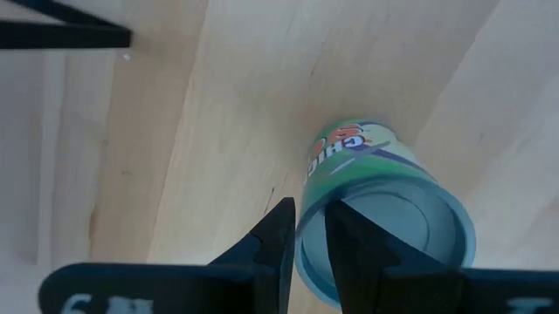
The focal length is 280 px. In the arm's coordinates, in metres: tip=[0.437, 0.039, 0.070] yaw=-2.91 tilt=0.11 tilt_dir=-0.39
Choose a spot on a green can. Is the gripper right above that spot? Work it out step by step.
Green can: at (376, 209)
Going straight down, the gripper lands at: (308, 209)
Gap right in the image: about 0.027 m
Gap up in the image: about -0.001 m
Image right, in the arm's axes = (cos(yaw), sin(yaw)) = (cos(-2.91), sin(-2.91)) = (-0.973, -0.230)
Image up, in the arm's axes = (-sin(yaw), cos(yaw)) = (0.230, -0.973)
Move = gap right * image right + gap up * image up = 0.027 * (-0.973, -0.230) + (-0.001) * (0.230, -0.973) = (-0.027, -0.005) m
New position = tip + move = (0.437, 0.039) + (-0.027, -0.005) = (0.410, 0.034) m
Length of the move = sqrt((-0.027)^2 + (-0.005)^2) = 0.027 m
Lined up (within 0.02 m)? 0.027 >= 0.02, so no
